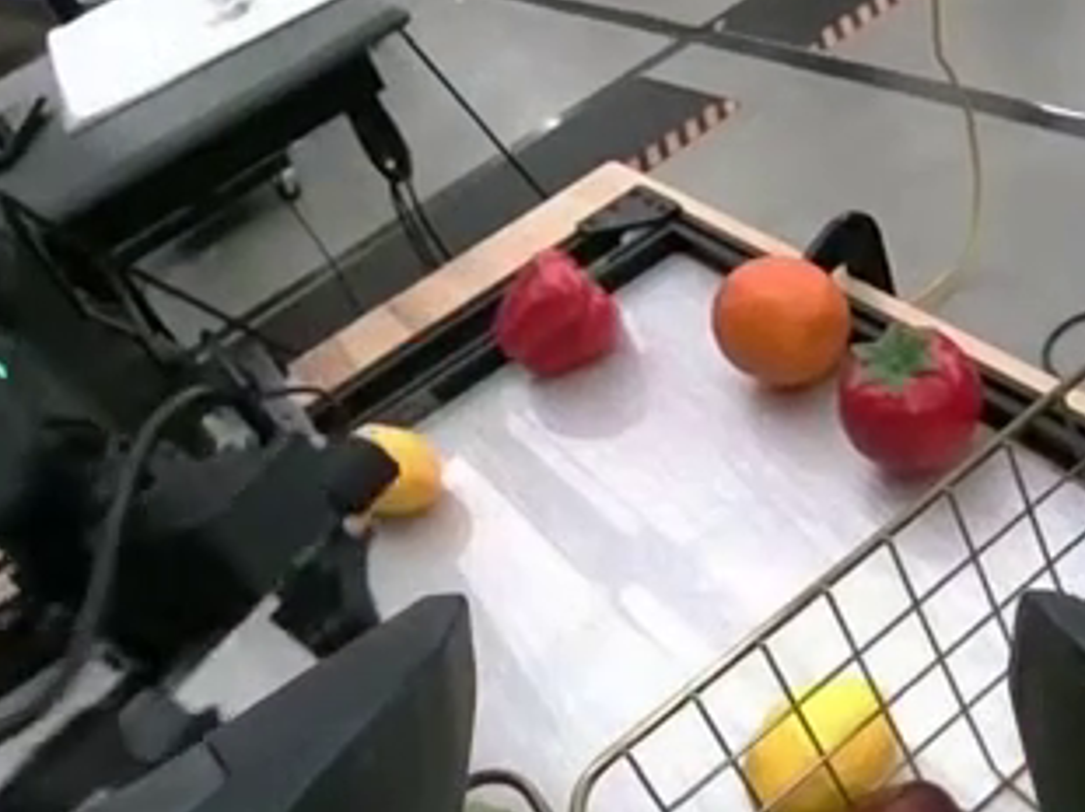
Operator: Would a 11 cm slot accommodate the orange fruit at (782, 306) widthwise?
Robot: yes
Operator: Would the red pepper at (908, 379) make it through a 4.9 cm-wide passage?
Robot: no
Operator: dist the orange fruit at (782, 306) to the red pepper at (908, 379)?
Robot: 10.7 cm
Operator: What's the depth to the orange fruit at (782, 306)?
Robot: 63.4 cm
